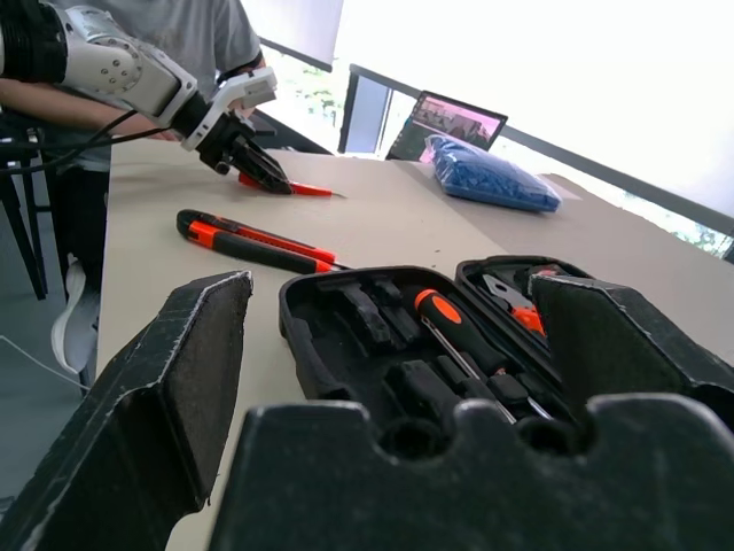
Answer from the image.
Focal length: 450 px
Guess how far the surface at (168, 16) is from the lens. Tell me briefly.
It's roughly 81.2 cm from the lens.
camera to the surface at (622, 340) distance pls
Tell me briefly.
Close to 6.9 cm.
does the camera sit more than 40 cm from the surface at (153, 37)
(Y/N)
Y
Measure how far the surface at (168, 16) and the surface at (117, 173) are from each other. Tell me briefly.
About 51.2 cm apart.
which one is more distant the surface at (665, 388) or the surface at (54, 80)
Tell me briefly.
It would be the surface at (54, 80).
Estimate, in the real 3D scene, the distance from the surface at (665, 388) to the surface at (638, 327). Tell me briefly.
Somewhere around 0.9 cm.
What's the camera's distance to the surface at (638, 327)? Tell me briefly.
Roughly 6.6 cm from the viewpoint.
